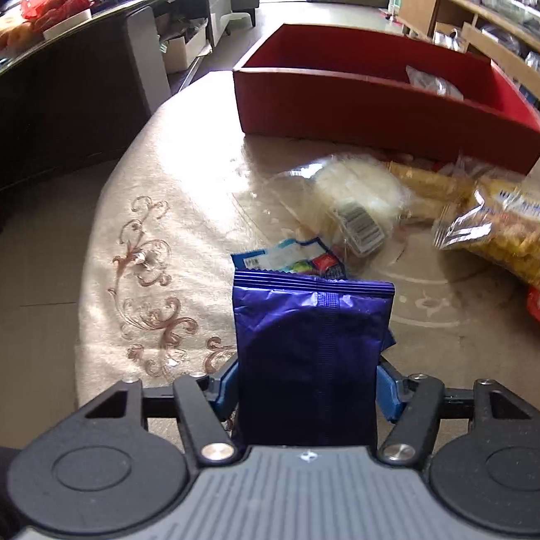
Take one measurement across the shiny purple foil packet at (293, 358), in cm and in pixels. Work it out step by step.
True size ≈ 6.0 cm
Endpoints: (238, 357), (378, 361)
Size in the image = √((378 - 238)² + (361 - 357)²) = 140 px
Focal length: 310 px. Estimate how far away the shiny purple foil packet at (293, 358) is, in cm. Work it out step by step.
Distance from the camera = focal length · true size / size in the image = 310 · 6.0 / 140 = 13.3 cm
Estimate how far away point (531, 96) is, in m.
0.523
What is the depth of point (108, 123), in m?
0.389
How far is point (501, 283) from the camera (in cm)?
19.7
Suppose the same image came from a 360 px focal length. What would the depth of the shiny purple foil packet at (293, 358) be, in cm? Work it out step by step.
Distance from the camera = focal length · true size / size in the image = 360 · 6.0 / 140 = 15.4 cm
